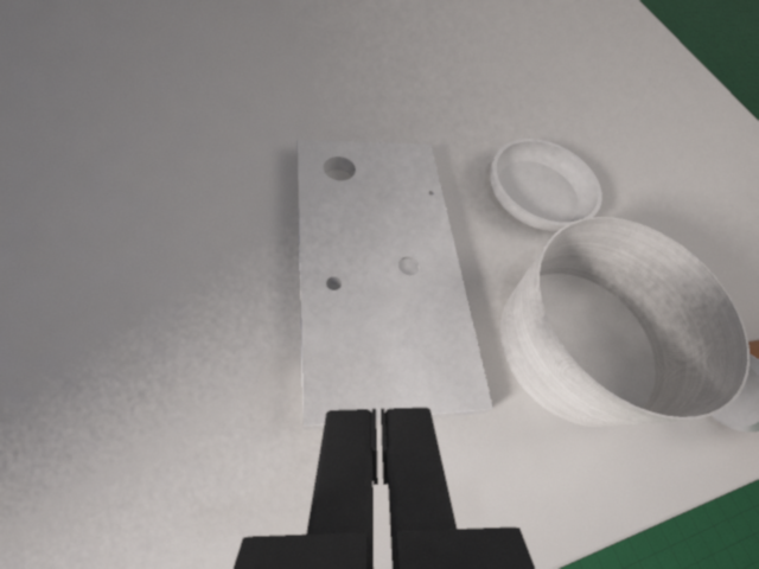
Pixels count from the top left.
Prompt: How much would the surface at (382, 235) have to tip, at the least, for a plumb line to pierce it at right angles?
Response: 0°.

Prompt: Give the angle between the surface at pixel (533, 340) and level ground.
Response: 84°.

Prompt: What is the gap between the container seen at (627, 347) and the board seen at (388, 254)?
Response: 2.2 centimeters.

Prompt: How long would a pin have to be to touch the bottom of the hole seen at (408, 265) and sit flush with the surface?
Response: 0.3 centimeters.

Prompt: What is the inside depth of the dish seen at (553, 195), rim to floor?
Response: 1.6 centimeters.

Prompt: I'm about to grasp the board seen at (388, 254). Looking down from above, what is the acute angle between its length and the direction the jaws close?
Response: 85°.

